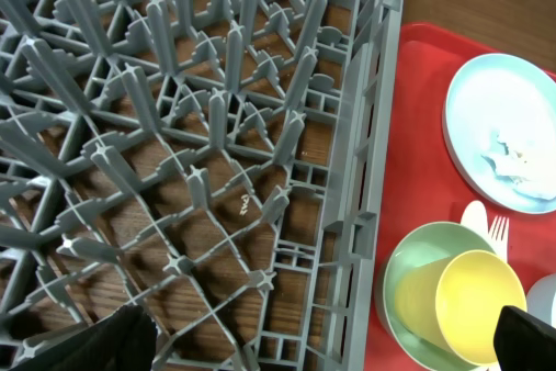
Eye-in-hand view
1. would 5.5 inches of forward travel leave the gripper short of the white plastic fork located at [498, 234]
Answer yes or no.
Yes.
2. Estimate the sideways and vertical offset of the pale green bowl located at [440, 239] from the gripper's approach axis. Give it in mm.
101 millimetres right / 97 millimetres down.
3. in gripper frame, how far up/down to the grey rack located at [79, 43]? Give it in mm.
60 millimetres up.
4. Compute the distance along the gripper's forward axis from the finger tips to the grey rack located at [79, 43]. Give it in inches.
9 inches.
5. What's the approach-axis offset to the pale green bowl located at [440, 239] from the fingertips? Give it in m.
0.19 metres.
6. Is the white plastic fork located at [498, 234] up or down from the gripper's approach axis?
Down.
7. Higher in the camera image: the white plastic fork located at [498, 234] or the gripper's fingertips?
The white plastic fork located at [498, 234].
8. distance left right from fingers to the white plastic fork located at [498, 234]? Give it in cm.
18 centimetres right.
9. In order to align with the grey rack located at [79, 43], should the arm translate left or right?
Left.
